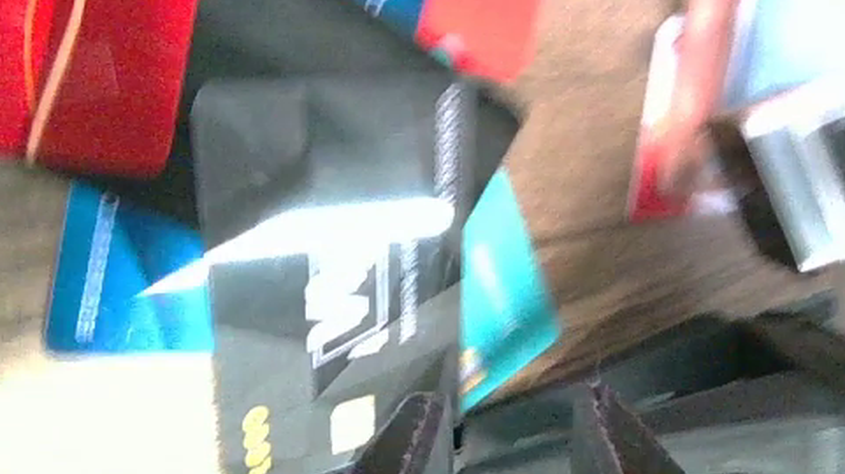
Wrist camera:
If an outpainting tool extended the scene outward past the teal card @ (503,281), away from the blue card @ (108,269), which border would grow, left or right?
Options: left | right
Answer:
right
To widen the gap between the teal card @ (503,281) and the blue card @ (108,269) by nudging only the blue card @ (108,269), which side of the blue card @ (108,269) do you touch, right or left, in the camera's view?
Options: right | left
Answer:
right
